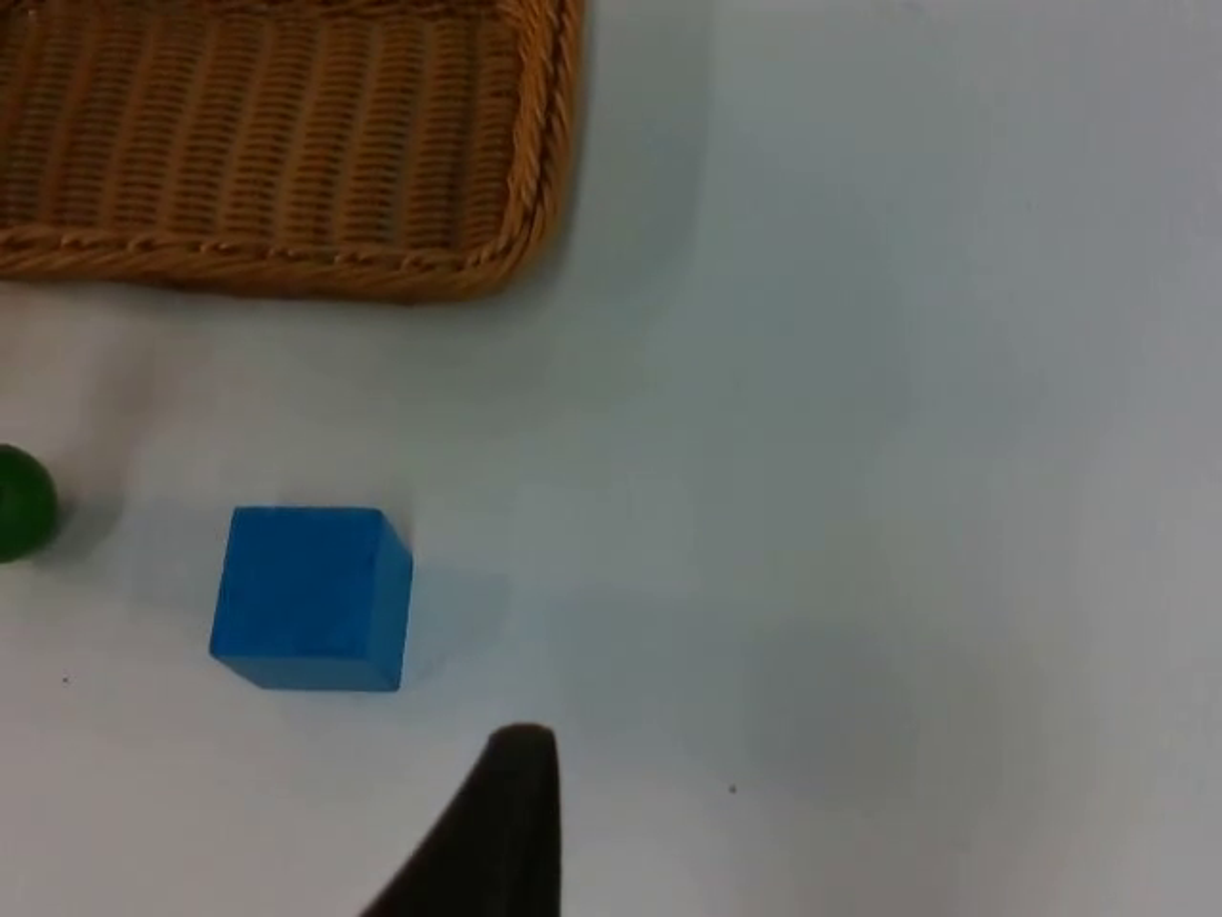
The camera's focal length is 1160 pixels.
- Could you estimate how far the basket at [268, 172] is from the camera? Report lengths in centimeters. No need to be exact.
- 48 cm
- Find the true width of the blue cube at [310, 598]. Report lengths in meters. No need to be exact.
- 0.07 m
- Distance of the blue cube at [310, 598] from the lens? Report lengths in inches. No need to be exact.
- 14 in
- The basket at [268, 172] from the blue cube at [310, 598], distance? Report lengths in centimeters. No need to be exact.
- 20 cm
